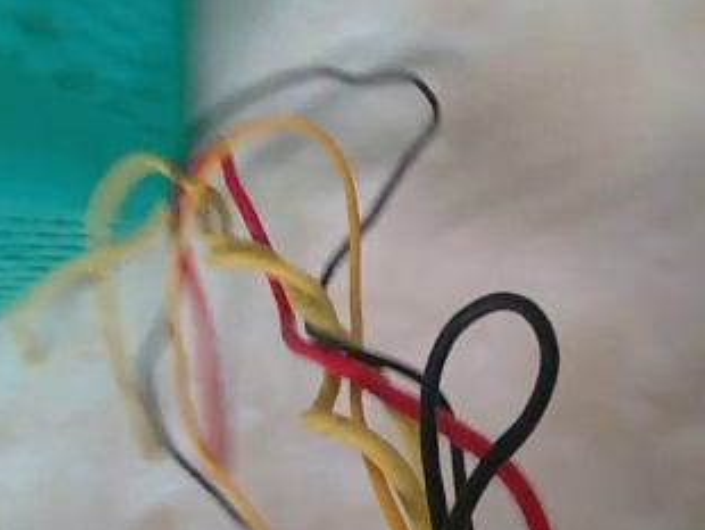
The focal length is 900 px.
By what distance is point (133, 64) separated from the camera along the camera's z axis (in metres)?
0.268

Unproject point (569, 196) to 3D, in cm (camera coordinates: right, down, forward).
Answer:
(4.5, -1.4, 18.3)

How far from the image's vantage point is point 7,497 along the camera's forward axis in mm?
325

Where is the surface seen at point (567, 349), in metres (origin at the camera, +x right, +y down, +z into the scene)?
(0.043, 0.017, 0.175)

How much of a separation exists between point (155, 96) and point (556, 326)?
0.150m

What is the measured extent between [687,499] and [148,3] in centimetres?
21.5

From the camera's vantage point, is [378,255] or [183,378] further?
[183,378]

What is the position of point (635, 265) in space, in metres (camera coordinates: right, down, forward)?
(0.054, 0.000, 0.169)

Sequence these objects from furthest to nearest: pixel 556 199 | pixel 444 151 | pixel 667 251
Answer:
pixel 444 151 → pixel 556 199 → pixel 667 251

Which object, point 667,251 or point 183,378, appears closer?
point 667,251

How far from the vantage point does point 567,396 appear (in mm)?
172

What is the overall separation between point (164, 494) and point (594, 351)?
0.469ft

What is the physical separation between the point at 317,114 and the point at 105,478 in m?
0.131

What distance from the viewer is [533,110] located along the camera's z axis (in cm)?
19.6

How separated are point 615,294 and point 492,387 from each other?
3.3 centimetres

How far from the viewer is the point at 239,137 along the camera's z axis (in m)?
0.265

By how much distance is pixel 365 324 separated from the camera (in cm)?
21.7

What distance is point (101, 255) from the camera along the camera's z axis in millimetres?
301

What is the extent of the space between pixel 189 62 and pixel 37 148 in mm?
77

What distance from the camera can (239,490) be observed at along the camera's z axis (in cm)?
23.5

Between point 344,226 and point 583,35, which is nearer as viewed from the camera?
point 583,35

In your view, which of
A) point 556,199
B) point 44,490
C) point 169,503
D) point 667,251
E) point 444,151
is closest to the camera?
point 667,251

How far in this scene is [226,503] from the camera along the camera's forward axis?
0.238 m
